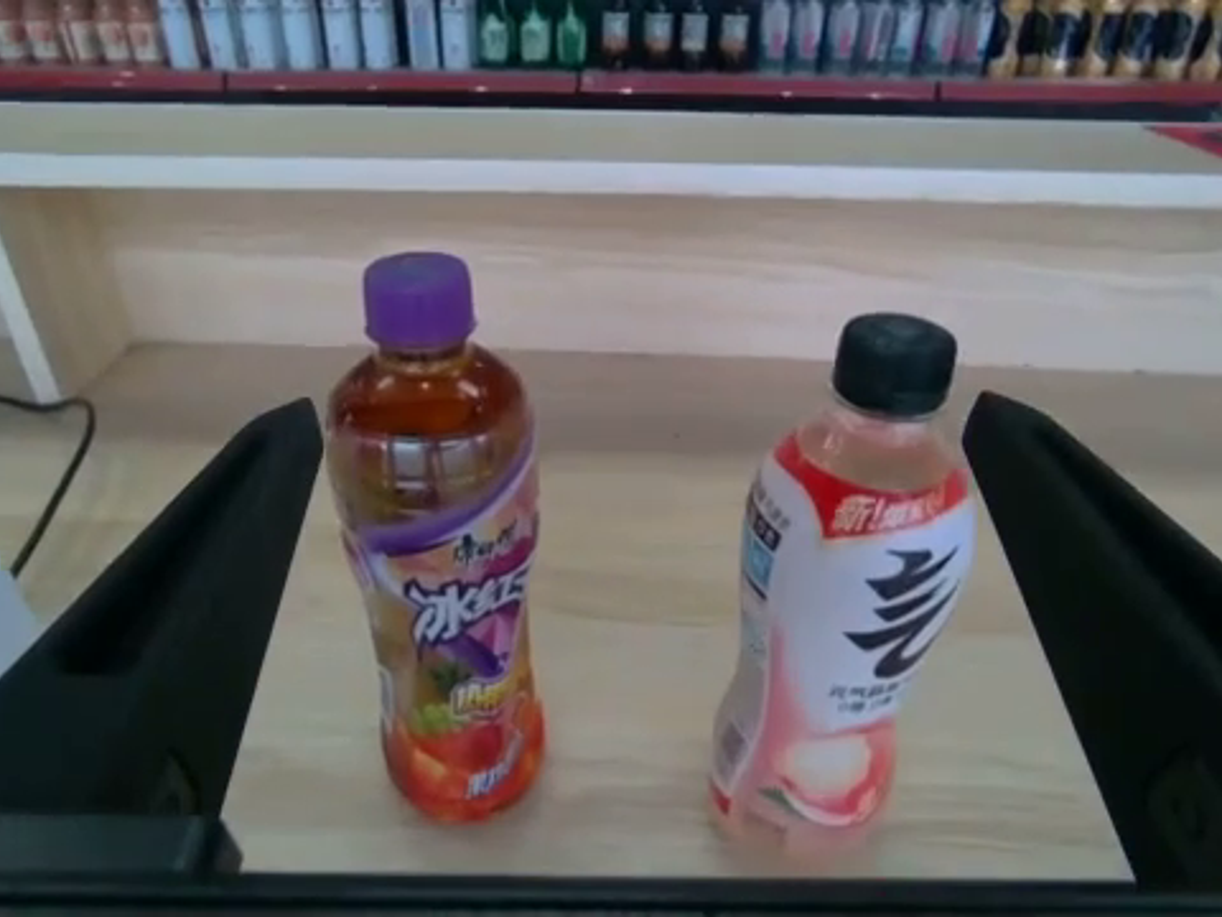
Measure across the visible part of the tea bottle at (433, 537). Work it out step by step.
Physical size ≈ 5.7 cm
Edges: (345, 543), (535, 531)
Apparent size = sqrt((535 - 345)^2 + (543 - 531)^2) = 190 px
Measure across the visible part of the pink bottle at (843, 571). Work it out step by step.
Physical size ≈ 6.2 cm
Edges: (743, 557), (959, 588)
Apparent size = sqrt((959 - 743)^2 + (588 - 557)^2) = 218 px
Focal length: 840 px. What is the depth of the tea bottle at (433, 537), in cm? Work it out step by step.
Depth = focal length * physical size / apparent size = 840 * 5.7 / 190 = 25.2 cm
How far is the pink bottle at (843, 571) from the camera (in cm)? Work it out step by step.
Depth = focal length * physical size / apparent size = 840 * 6.2 / 218 = 23.9 cm
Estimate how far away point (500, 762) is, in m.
0.308
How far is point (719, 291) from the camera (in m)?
0.614
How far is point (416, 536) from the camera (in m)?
0.232
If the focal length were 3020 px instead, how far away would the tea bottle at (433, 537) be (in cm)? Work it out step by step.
Depth = focal length * physical size / apparent size = 3020 * 5.7 / 190 = 90.6 cm
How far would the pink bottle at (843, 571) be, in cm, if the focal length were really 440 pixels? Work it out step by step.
Depth = focal length * physical size / apparent size = 440 * 6.2 / 218 = 12.5 cm
